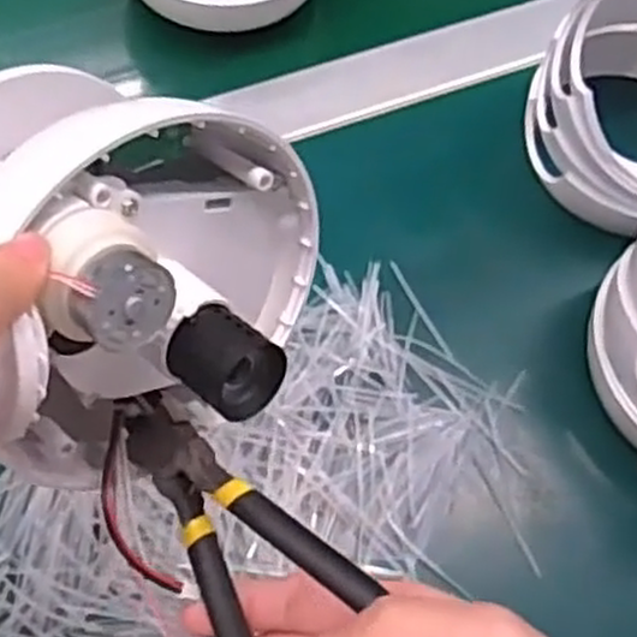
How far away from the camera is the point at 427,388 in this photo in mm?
402

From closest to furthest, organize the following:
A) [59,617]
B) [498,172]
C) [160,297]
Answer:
[160,297] → [59,617] → [498,172]

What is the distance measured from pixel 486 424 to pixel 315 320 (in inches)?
3.42

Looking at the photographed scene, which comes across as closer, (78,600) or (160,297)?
(160,297)

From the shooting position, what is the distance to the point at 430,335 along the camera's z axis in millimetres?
414

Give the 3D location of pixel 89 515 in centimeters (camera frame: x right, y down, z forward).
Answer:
(-9.1, 7.8, 35.9)

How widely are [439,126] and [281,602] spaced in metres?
0.279

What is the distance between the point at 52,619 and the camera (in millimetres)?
340

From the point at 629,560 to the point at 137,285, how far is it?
0.264 m

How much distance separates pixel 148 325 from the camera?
0.221 metres

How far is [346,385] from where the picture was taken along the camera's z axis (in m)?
0.397

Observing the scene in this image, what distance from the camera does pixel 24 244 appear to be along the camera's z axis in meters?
0.205

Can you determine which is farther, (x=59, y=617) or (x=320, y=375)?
(x=320, y=375)

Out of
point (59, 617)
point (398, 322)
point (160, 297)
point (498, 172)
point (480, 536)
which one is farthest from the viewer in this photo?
point (498, 172)

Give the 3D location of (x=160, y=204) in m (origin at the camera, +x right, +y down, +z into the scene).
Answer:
(-0.043, -0.031, 0.246)

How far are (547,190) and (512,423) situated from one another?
0.417 ft

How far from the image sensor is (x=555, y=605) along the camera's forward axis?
37.3cm

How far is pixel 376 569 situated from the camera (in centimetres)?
36.3

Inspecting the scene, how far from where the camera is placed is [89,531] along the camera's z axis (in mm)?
356

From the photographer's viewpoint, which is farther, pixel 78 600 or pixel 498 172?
pixel 498 172

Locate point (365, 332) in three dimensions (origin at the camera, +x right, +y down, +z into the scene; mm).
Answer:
(21, 6, 410)

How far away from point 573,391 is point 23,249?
10.92 inches

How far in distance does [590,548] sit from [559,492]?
0.025 meters
